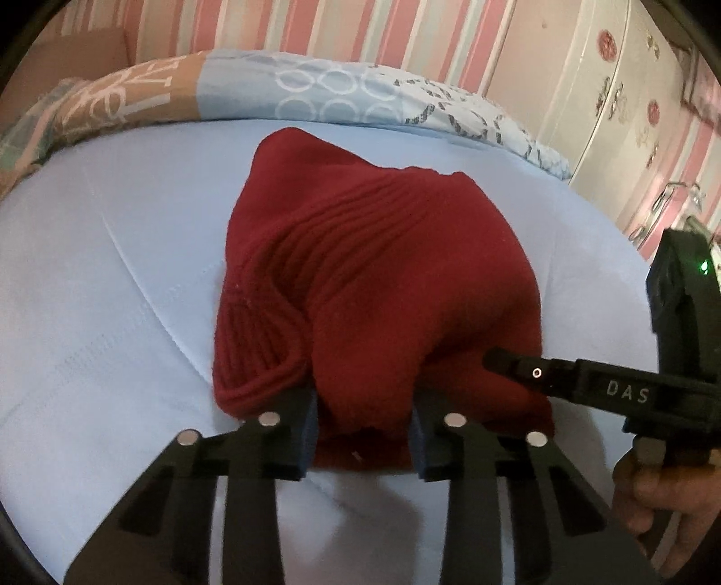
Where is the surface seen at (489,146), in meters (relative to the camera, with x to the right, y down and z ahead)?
(0.371, -0.431, 0.654)

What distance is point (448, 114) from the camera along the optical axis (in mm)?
579

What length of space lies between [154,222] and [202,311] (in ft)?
0.482

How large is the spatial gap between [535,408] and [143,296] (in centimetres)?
28.2

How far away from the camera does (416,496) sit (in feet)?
0.395

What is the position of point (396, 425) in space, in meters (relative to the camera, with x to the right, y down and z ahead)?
(0.014, 0.049, 0.097)

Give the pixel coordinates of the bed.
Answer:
[113,279]

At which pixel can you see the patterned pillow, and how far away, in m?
[316,90], 0.493 m

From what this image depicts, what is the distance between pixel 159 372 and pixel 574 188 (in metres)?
1.863

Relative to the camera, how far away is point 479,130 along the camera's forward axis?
0.623m

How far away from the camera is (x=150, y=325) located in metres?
0.153

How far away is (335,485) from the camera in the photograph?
0.119 meters

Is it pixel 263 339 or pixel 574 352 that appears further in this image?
pixel 574 352

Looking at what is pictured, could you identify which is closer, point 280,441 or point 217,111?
point 280,441

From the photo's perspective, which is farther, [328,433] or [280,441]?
[328,433]

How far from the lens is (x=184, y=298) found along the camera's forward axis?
17.5 cm

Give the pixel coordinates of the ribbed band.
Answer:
[289,279]

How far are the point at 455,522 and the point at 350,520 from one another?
0.314ft

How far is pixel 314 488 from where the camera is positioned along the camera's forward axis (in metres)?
0.115

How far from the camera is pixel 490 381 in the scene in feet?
0.433
